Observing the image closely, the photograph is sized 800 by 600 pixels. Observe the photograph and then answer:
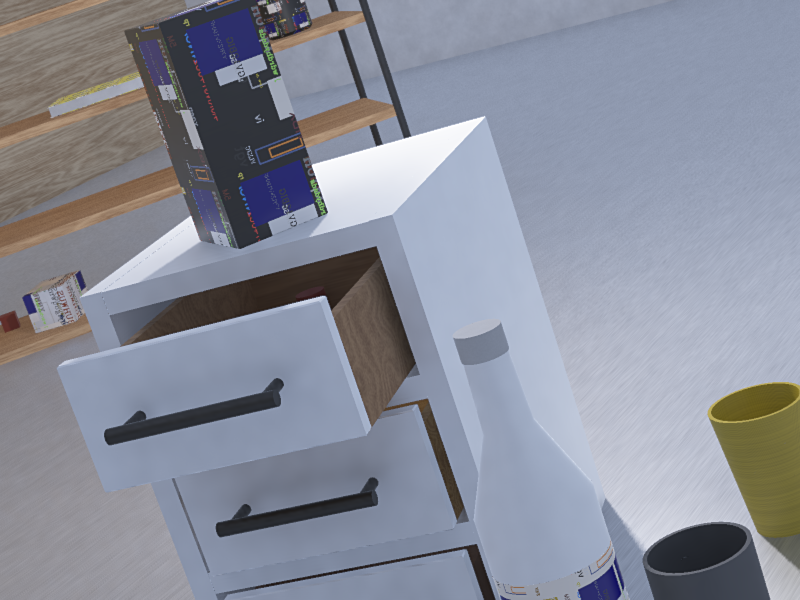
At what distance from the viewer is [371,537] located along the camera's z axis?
1.177 m

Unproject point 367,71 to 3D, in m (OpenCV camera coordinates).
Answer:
(-0.106, -0.746, 5.433)

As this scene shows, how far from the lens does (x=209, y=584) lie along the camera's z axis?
1.238 meters

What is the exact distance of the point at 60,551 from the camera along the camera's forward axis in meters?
1.818

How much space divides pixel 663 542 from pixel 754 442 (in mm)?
210

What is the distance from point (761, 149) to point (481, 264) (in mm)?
1426

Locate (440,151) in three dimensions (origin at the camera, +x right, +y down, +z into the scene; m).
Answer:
(0.031, -0.115, 1.293)

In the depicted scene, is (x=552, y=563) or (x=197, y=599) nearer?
(x=552, y=563)

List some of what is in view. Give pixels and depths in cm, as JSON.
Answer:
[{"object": "cup", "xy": [763, 452], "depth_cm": 126.0}]

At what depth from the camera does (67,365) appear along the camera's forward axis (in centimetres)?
108.6

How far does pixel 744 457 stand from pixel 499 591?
0.331 metres

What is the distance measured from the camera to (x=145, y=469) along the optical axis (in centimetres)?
109.5

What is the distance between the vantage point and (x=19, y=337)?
2.995 m

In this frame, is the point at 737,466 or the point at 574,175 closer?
the point at 737,466

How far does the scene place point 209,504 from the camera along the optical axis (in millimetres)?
1202

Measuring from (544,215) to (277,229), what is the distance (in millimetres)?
1502

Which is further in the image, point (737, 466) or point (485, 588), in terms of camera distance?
point (737, 466)

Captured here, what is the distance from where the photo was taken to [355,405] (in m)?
1.042
